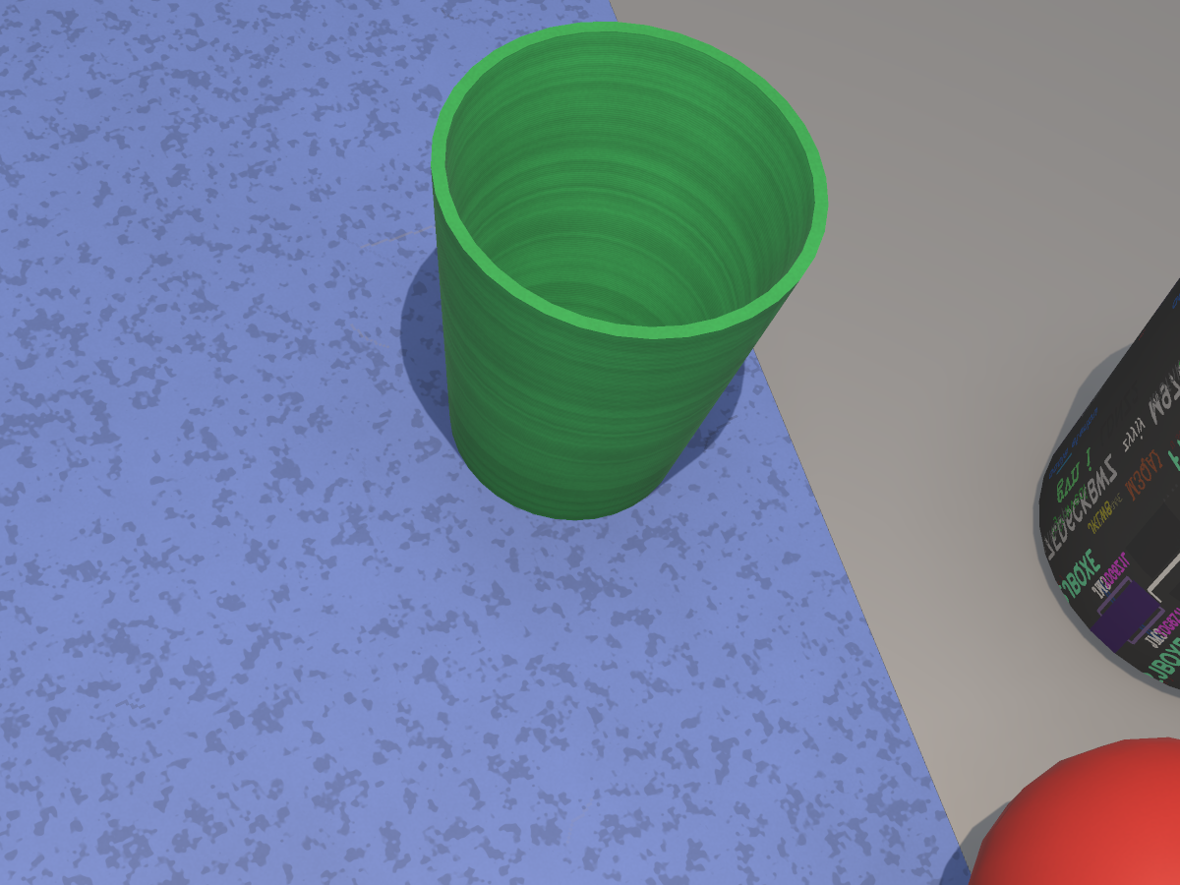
Along the camera's viewing axis, the cup located at (615,232) is 469 millimeters out.
The distance separating the cup located at (615,232) and point (681,151) is roughly 34 millimeters.
From the viewpoint of this photo, point (233,518) is 456 millimeters away.
